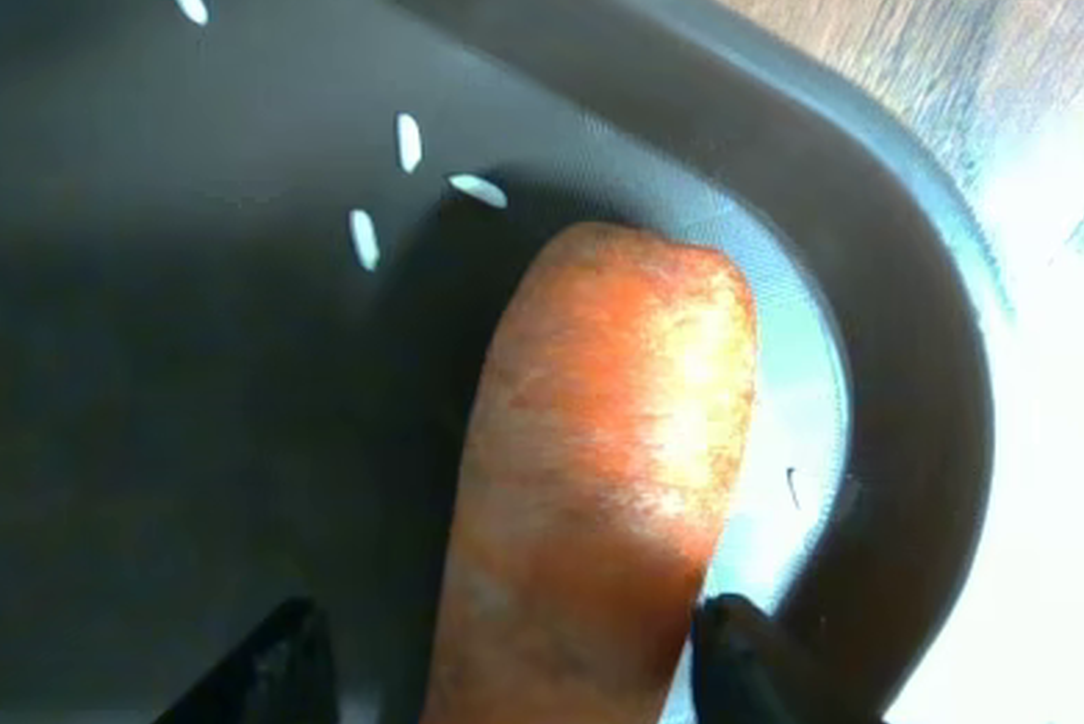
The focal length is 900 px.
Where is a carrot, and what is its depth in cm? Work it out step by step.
Position in the image: (614, 395)
Edges: (455, 510), (704, 565)
Size in the image = sqrt((704 - 455)^2 + (565 - 510)^2) = 255 px
Real size: about 2.7 cm
Distance = focal length * real size / size in the image = 900 * 2.7 / 255 = 9.5 cm
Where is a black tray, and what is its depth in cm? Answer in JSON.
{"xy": [42, 406], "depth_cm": 11.3}
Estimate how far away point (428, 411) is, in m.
0.11
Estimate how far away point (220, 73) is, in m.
0.11
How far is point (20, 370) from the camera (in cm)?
11.2
